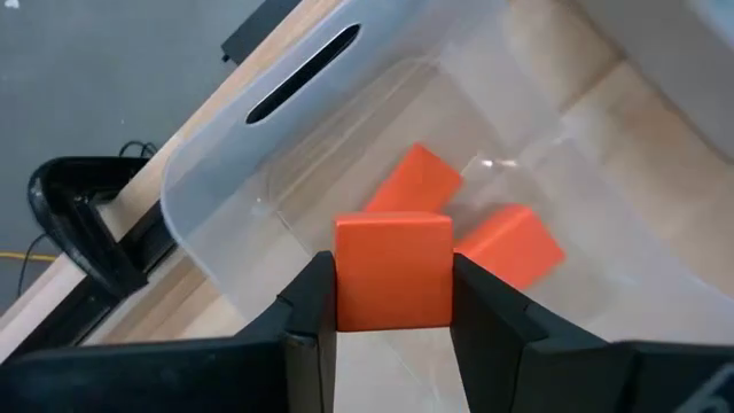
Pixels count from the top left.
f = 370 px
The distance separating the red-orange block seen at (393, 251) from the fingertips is 0.019 m.
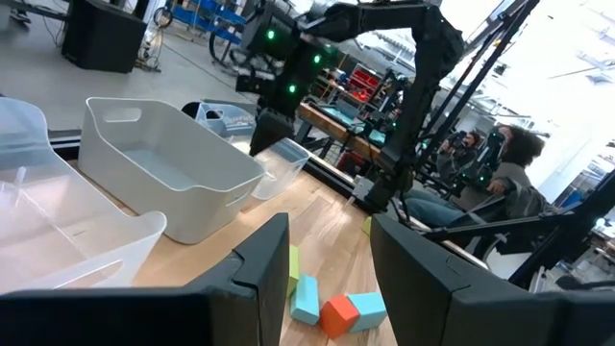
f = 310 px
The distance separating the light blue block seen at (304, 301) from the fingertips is 0.262 m.
